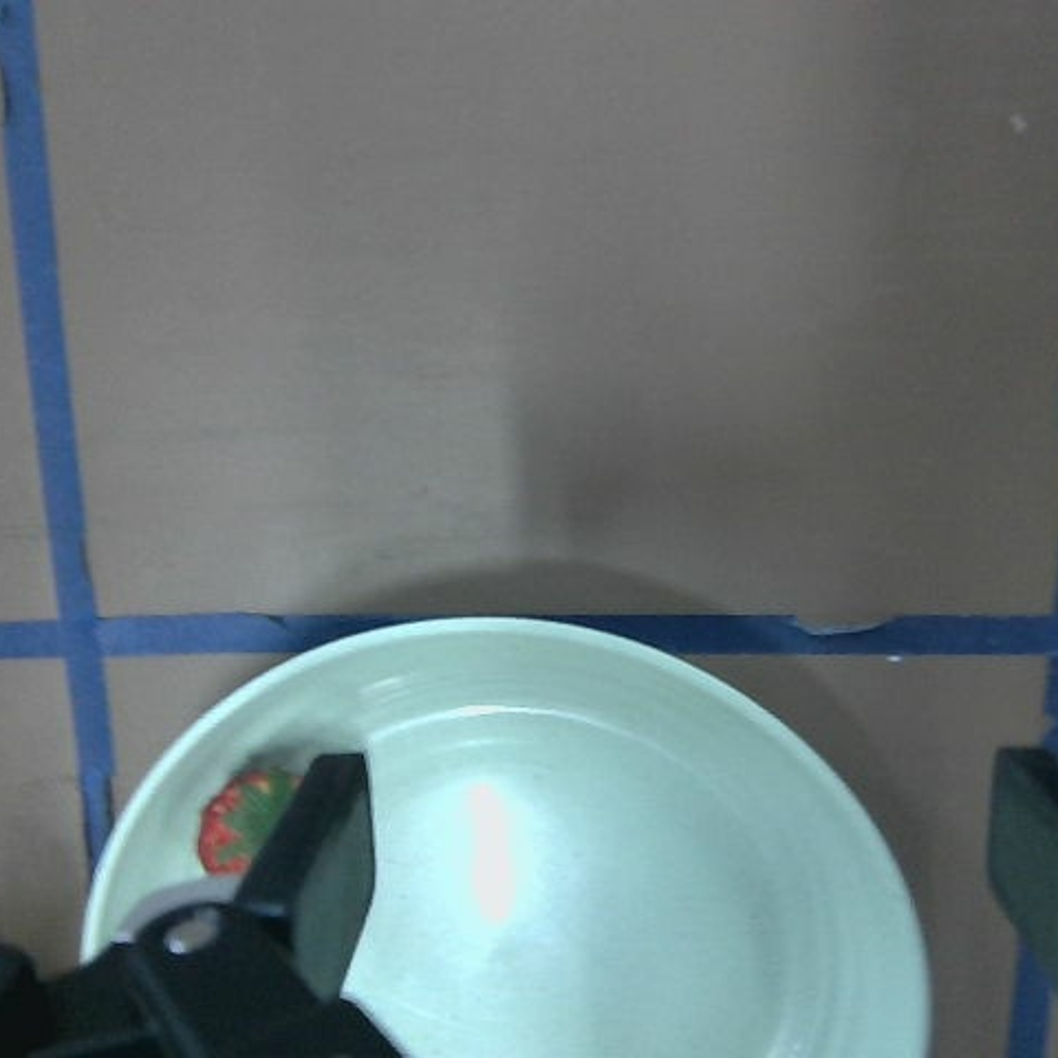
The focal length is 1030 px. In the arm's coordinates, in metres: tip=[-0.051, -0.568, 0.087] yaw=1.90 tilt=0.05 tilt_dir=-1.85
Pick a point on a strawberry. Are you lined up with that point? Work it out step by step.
Strawberry: at (241, 814)
Going straight down, the gripper lands at: (676, 657)
Offset right in the image ≈ -0.096 m
Offset up in the image ≈ -0.035 m
Image right, in the arm's axes = (cos(yaw), sin(yaw)) = (cos(1.90), sin(1.90)) = (-0.323, 0.946)
Image up, in the arm's axes = (-sin(yaw), cos(yaw)) = (-0.946, -0.323)
Move = offset right × image right + offset up × image up = -0.096 × (-0.323, 0.946) + (-0.035) × (-0.946, -0.323) = (0.064, -0.080) m
New position = tip + move = (-0.051, -0.568) + (0.064, -0.080) = (0.013, -0.648) m
Distance to move = √(0.064² + (-0.080)²) = 0.102 m
Lined up (within 0.02 m)? 0.102 ≥ 0.02, so no
